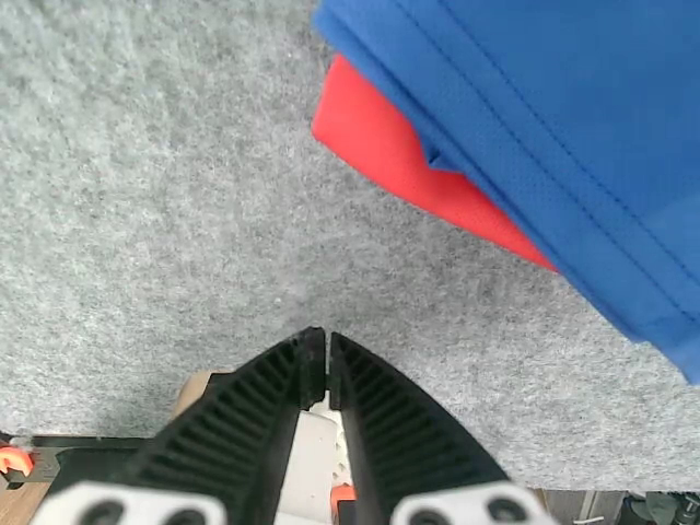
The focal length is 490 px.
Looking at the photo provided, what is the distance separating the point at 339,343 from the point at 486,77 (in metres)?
0.074

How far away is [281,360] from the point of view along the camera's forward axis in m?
0.119

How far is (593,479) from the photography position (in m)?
0.271

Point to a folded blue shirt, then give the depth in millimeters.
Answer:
(547, 131), 116 millimeters

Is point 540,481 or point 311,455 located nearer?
point 311,455

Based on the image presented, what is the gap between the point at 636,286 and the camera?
124 millimetres

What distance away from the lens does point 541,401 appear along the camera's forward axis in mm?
240

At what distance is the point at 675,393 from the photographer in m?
0.231

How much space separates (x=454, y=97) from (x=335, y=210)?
0.082 meters

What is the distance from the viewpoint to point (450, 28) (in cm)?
10.9

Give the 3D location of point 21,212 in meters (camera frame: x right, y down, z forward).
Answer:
(-0.137, -0.020, 0.199)

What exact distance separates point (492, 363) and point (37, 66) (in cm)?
21.3

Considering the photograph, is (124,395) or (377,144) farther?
(124,395)

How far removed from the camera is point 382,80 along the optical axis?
0.378 feet

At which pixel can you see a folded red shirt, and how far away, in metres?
(405, 153), 0.142 metres

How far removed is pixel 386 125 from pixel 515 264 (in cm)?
8.9

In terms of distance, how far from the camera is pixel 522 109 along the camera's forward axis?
0.115 m

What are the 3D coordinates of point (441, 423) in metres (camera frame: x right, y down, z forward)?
(0.016, 0.032, 0.097)

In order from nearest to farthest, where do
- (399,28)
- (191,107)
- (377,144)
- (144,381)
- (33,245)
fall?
(399,28), (377,144), (191,107), (33,245), (144,381)
